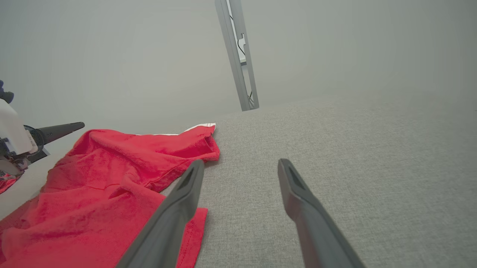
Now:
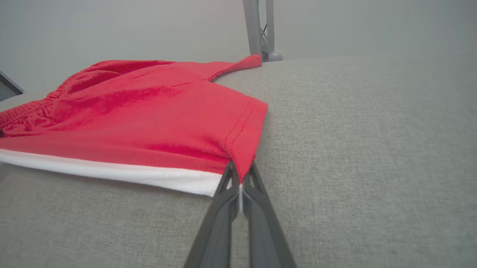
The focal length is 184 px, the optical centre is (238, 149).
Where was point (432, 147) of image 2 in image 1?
[344, 126]
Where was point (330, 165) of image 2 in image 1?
[294, 141]
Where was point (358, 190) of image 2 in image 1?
[309, 147]
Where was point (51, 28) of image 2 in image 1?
[82, 102]
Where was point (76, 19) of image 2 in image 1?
[105, 96]
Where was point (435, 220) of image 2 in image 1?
[347, 150]
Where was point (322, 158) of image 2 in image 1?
[289, 139]
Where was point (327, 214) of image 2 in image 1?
[295, 157]
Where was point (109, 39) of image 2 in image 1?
[129, 108]
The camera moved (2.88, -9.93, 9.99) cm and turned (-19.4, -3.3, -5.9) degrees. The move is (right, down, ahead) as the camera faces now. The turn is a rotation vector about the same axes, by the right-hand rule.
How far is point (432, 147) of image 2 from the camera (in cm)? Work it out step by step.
In image 1: (344, 126)
Lens distortion: too large to triangulate
Depth ≈ 13.3 cm
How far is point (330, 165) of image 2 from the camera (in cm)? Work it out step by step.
In image 1: (294, 141)
Lens distortion: small
Corrected for the turn = (294, 141) rotated by (19.4, 3.3, 5.9) degrees = (314, 82)
Shift in y = 82 − 165 = -83 px
Pixels from centre = 82 − 149 = -67 px
Depth = (focal length × move down − pixels from centre × move ahead) ÷ shift = (184 × (-9.93) − (-67) × 9.99) ÷ (-83) = (-1827.12 − (-669.33)) ÷ (-83) = -1157.79 ÷ (-83) = 13.9 cm
